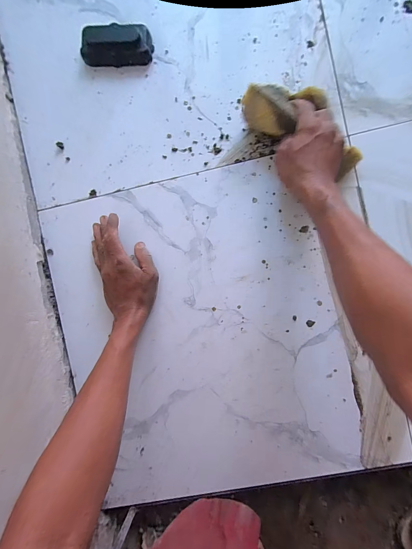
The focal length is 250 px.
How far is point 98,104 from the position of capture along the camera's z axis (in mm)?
406

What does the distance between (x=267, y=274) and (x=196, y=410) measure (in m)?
0.245

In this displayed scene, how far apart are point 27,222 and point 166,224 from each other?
210 millimetres

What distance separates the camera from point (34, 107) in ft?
1.347

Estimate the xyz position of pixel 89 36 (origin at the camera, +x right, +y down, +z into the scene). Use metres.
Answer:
(-0.175, -0.356, 0.381)

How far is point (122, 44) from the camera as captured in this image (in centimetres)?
38.2

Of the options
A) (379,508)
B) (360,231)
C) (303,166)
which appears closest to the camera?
(360,231)

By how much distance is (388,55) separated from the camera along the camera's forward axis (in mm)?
371

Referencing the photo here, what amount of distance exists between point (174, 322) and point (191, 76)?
384 mm

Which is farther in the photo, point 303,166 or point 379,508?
point 379,508

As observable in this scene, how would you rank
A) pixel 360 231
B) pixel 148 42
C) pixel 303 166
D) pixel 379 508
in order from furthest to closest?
pixel 379 508 > pixel 148 42 > pixel 303 166 > pixel 360 231

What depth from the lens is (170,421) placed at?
411 mm

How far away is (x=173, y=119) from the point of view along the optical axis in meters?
0.399

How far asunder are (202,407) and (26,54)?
0.636m

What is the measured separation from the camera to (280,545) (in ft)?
1.475

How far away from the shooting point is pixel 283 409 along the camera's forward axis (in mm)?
399

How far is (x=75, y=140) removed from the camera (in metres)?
0.409

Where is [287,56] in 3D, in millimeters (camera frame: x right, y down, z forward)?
(123, -328, 384)

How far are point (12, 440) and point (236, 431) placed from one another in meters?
0.295

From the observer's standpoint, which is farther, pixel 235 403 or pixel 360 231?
pixel 235 403

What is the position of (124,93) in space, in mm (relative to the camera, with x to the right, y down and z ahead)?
(-128, -286, 402)

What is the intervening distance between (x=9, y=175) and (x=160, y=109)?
0.244 meters

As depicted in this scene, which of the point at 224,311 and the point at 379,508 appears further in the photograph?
the point at 379,508
